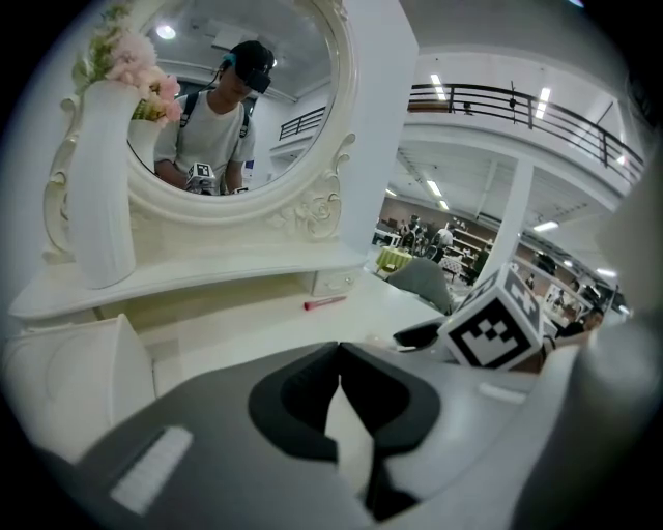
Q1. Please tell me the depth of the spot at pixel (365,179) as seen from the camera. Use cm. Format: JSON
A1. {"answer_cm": 51}

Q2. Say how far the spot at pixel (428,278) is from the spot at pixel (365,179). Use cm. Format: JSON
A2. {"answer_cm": 90}

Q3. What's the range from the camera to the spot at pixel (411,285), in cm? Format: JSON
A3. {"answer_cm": 109}

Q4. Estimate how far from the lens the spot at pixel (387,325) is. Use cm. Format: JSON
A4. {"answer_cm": 33}

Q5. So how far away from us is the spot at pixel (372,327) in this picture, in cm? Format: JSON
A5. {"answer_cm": 31}

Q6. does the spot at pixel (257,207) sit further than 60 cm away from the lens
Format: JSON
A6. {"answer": false}

